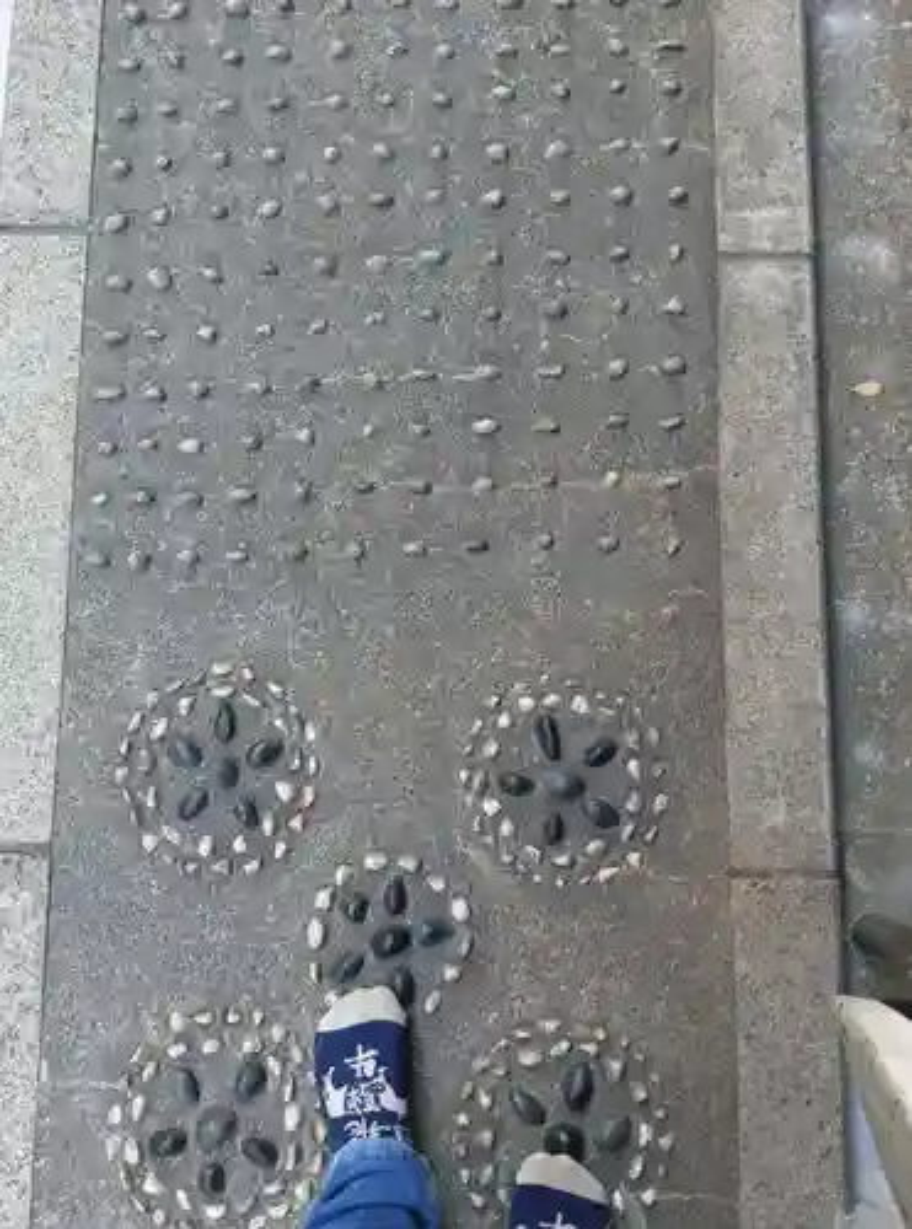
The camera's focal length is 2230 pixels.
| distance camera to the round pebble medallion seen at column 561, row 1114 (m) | 2.35 |
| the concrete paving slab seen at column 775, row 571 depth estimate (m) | 2.45 |
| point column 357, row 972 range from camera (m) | 2.38 |
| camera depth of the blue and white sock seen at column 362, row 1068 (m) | 2.31 |
